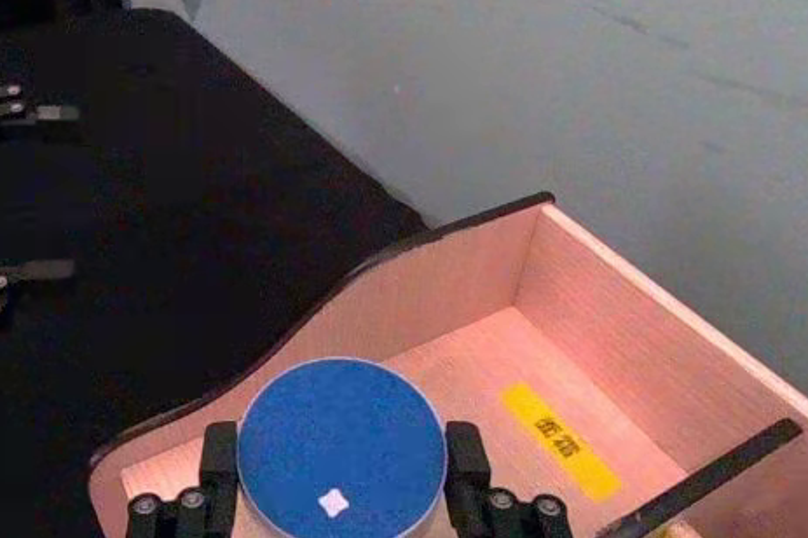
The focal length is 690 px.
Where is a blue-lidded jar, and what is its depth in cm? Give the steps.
Pixel: (339, 475)
Edge pixels: (238, 455), (445, 455)
Span in the image = 445 - 238 = 207 px
Physical span ≈ 4.7 cm
Distance = focal length · physical span / span in the image = 690 · 4.7 / 207 = 15.7 cm
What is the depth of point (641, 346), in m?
0.23
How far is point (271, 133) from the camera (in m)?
0.56
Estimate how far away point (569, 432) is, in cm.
24.5
